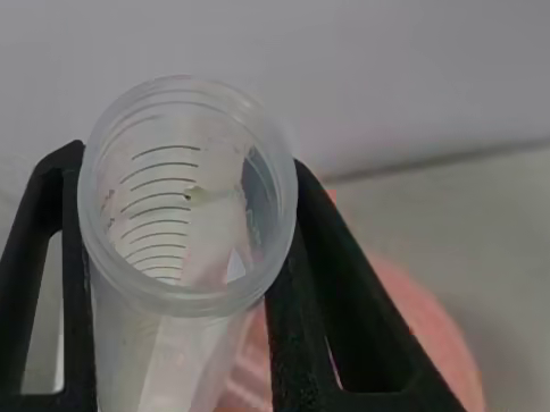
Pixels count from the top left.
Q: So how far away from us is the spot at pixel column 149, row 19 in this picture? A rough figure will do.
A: About 0.29 m.
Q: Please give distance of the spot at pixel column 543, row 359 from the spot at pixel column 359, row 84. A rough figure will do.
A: About 0.15 m.
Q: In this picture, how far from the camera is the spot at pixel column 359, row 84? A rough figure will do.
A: About 0.34 m.
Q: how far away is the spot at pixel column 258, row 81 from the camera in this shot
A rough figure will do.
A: About 0.34 m.
